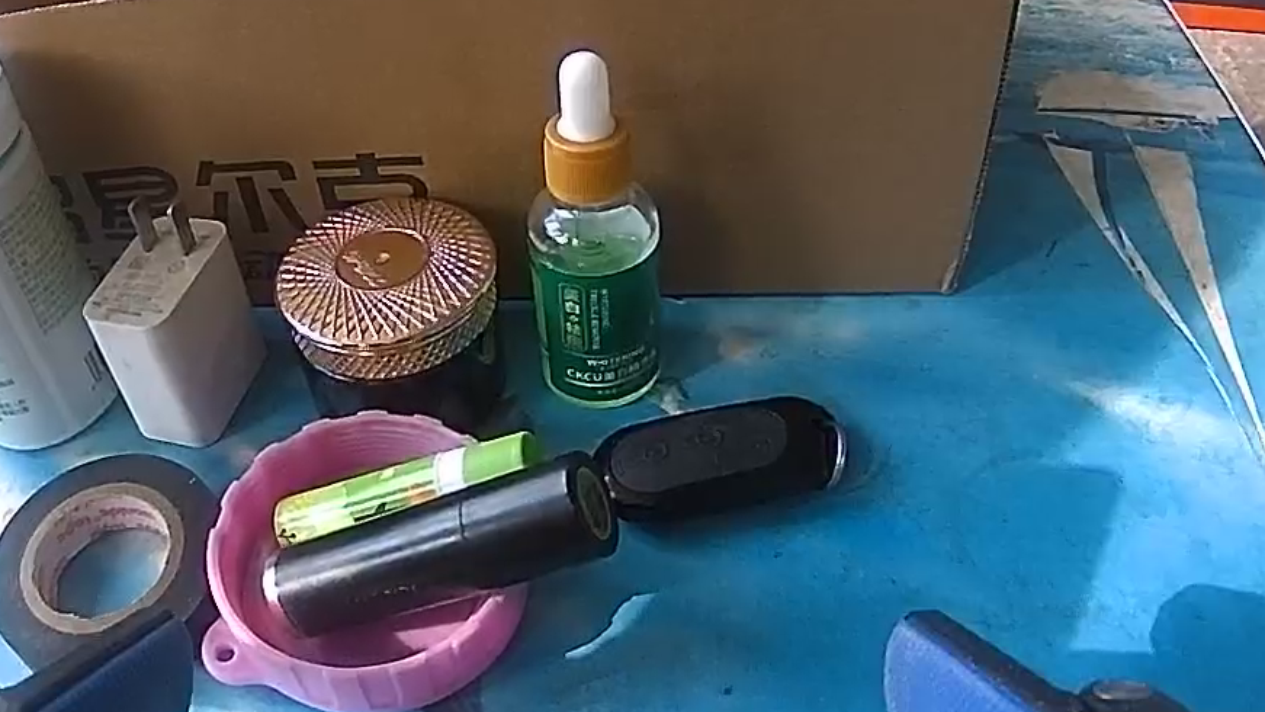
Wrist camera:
What's the biggest dimension of the white charger plug?
(A) 4.1 centimeters
(B) 12.2 centimeters
(C) 7.0 centimeters
(C)
Give me the range from the camera to the small green tube.
(A) 25.9 centimeters
(B) 42.9 centimeters
(A)
How much is the distance from the white charger plug located at 170,321 to the small green tube located at 323,510?
(A) 6.6 centimeters
(B) 9.6 centimeters
(C) 14.2 centimeters
(D) 20.8 centimeters
(A)
